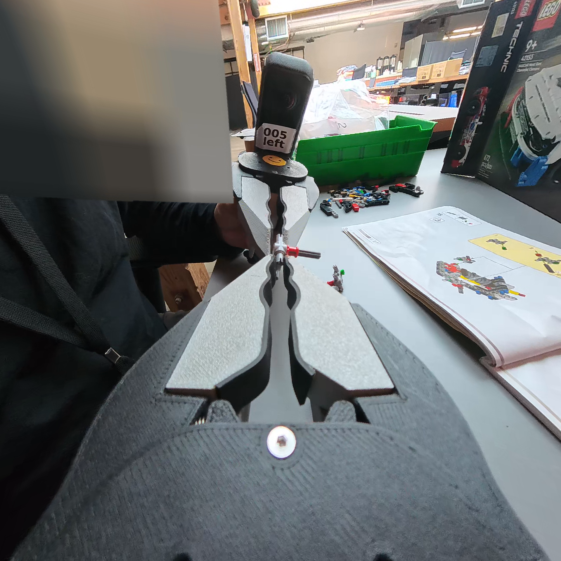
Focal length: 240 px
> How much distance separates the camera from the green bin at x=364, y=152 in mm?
507 mm from the camera.
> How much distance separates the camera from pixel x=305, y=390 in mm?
75 mm from the camera.
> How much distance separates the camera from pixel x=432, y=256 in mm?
290 mm from the camera.
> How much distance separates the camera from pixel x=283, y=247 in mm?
153 mm from the camera.
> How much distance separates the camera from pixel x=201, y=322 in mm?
86 mm from the camera.
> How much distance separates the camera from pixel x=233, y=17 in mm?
3840 mm from the camera.
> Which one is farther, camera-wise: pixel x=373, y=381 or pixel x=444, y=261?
Pixel x=444, y=261, by depth.
